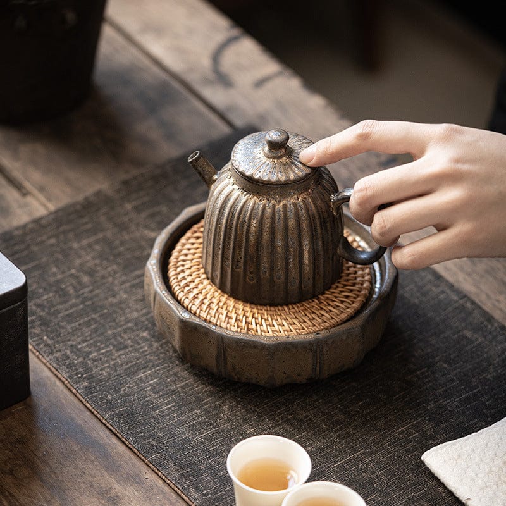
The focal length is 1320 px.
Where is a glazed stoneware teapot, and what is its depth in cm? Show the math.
Pixel: (273, 222)
Endpoints: (241, 139), (305, 298)
Size in the image = sqrt((305 - 241)^2 + (298 - 139)^2) = 171 px
Physical size ≈ 11.0 cm
Depth = focal length * physical size / size in the image = 1320 * 11.0 / 171 = 84.9 cm
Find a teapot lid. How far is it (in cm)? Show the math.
Pixel: (271, 157)
Endpoints: (231, 155), (314, 169)
Size in the image = sqrt((314 - 231)^2 + (169 - 155)^2) = 84 px
Physical size ≈ 5.2 cm
Depth = focal length * physical size / size in the image = 1320 * 5.2 / 84 = 81.7 cm
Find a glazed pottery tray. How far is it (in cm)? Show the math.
Pixel: (260, 347)
Endpoints: (152, 309), (380, 338)
Size in the image = sqrt((380 - 152)^2 + (338 - 309)^2) = 230 px
Physical size ≈ 14.7 cm
Depth = focal length * physical size / size in the image = 1320 * 14.7 / 230 = 84.4 cm
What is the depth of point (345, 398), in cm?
85.7
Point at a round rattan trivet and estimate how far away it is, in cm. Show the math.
Pixel: (263, 315)
Endpoints: (170, 284), (360, 307)
Size in the image = sqrt((360 - 170)^2 + (307 - 284)^2) = 191 px
Physical size ≈ 12.5 cm
Depth = focal length * physical size / size in the image = 1320 * 12.5 / 191 = 86.4 cm
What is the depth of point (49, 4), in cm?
100.9
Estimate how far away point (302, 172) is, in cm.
82.7
